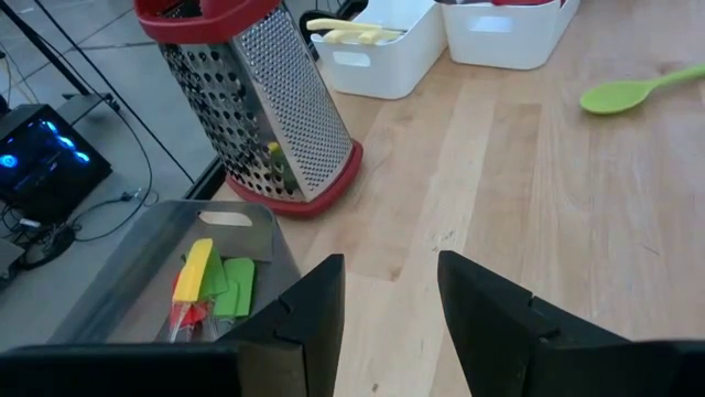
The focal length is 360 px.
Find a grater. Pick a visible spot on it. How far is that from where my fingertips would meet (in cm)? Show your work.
Where the fingertips would meet: at (388, 265), depth ~ 11.0 cm
Grater: at (234, 49), depth ~ 25.0 cm
Ahead = object depth - fingertip depth = 25.0 - 11.0 = 14.0 cm
Right of the fingertips ~ -9.6 cm
Down from the fingertips ~ -12.7 cm
Total distance = sqrt(ahead**2 + right**2 + down**2) = sqrt(14.0**2 + (-9.6)**2 + (-12.7)**2) = 21.2 cm
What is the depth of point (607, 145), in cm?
33.5
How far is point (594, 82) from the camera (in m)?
0.40
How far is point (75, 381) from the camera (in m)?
0.04
